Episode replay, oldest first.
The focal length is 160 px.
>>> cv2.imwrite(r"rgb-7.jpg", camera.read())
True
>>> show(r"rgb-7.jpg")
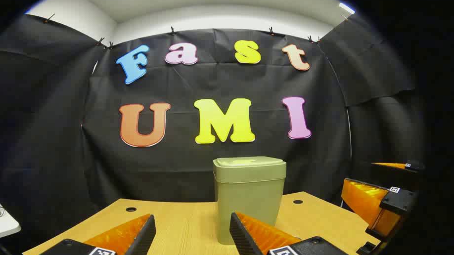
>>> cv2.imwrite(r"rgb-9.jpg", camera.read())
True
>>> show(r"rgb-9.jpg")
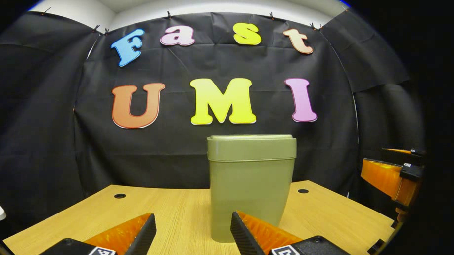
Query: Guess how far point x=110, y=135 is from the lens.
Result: 63.5 cm
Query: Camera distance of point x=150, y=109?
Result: 71.2 cm
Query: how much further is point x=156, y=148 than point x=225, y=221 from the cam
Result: 40.9 cm
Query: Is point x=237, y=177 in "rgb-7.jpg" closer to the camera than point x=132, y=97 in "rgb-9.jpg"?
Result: yep
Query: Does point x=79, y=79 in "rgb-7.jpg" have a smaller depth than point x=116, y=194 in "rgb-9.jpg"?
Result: nope
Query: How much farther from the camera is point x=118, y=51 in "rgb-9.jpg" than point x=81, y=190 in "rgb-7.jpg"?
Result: 17.9 cm
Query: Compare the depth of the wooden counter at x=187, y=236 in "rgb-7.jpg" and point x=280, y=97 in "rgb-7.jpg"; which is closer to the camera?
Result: the wooden counter at x=187, y=236 in "rgb-7.jpg"
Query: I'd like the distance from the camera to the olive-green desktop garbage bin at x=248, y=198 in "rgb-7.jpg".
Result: 33.6 cm
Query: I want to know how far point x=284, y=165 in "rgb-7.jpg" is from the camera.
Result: 35.9 cm
